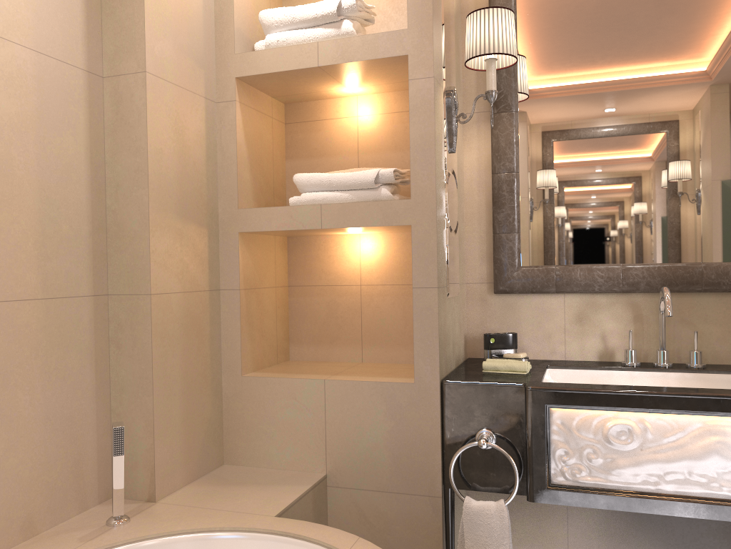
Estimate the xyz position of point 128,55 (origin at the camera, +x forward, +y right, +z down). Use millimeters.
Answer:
(1835, -686, -634)

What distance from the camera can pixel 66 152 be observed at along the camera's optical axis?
173cm

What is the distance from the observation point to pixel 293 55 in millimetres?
2072

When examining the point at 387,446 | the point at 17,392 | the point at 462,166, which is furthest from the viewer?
the point at 462,166

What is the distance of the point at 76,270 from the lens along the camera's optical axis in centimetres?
175

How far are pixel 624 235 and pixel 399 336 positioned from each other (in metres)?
0.87

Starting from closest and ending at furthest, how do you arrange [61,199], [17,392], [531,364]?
[17,392] → [61,199] → [531,364]

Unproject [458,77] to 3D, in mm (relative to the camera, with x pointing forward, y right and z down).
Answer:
(2320, 341, -721)

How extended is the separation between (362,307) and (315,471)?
63cm

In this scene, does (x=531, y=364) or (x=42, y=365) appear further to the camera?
(x=531, y=364)

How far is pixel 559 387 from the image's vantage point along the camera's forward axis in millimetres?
1776

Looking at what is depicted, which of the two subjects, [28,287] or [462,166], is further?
[462,166]

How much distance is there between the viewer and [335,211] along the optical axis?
2.03 meters

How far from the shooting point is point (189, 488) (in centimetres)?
194

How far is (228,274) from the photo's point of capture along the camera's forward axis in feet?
7.10

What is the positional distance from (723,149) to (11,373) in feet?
7.30

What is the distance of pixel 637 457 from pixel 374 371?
2.84 ft

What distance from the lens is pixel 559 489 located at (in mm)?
1780

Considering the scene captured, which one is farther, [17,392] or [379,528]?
[379,528]

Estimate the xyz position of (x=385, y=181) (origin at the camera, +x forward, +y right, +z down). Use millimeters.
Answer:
(2030, 65, -297)

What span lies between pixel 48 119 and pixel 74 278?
43 centimetres

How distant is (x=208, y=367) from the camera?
2094mm

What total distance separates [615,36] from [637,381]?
1.18 meters
